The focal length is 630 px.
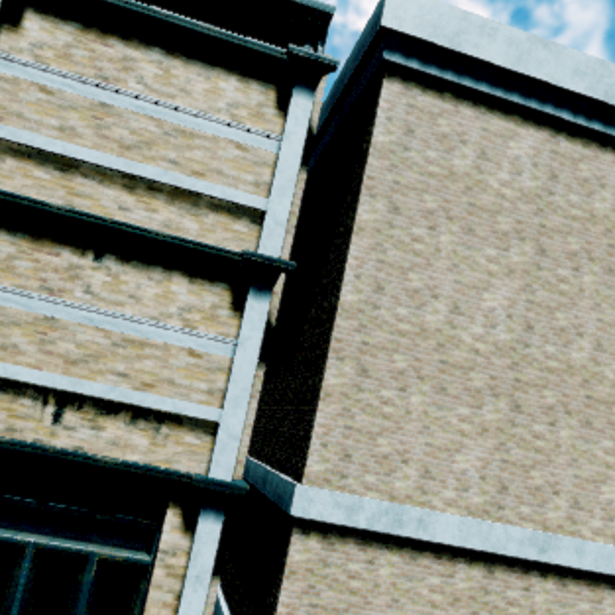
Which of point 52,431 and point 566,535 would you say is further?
point 566,535

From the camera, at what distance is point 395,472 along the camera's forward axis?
831 cm

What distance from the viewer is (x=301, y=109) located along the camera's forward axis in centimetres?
857

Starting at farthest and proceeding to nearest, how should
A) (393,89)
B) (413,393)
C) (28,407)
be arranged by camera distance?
(393,89) > (413,393) > (28,407)

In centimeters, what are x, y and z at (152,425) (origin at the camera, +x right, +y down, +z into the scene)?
(-192, 147, 763)

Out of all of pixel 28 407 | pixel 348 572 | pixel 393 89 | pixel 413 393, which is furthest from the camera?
pixel 393 89

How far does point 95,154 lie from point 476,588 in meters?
7.55

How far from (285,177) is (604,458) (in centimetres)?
604

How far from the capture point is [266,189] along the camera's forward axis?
8.45 meters

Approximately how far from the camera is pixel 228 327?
8.05 meters

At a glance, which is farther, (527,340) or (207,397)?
(527,340)

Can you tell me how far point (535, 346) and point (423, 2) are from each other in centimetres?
508

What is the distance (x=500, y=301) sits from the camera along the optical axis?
356 inches

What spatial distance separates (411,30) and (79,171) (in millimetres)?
4920

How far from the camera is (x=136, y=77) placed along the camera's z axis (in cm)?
827

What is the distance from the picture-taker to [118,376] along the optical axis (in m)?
7.63

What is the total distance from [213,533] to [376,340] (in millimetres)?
3277

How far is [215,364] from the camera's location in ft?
26.0

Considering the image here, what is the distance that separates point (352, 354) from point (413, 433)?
135 cm

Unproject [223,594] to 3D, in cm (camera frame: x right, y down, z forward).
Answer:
(-163, 554, 1167)

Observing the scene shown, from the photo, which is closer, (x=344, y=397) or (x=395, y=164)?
(x=344, y=397)

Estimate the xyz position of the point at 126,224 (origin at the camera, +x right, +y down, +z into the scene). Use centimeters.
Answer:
(-222, -99, 774)

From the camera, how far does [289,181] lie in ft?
27.5
